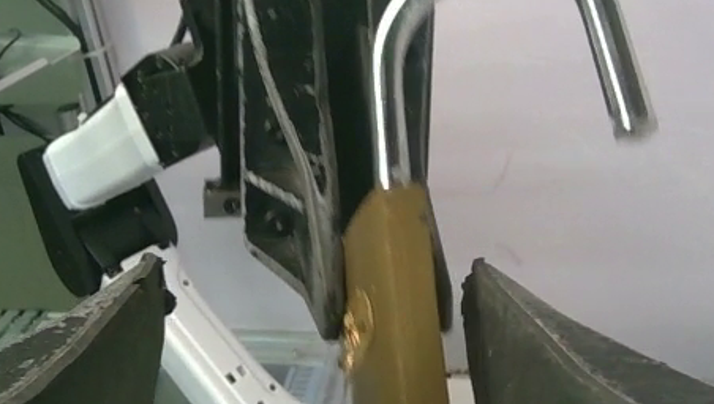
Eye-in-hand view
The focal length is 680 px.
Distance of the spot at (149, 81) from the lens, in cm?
34.6 centimeters
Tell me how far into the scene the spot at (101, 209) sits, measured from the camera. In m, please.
0.512 meters
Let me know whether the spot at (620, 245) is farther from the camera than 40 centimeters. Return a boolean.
true
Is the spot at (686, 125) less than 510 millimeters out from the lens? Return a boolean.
false
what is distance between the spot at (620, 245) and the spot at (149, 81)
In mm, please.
542 millimeters
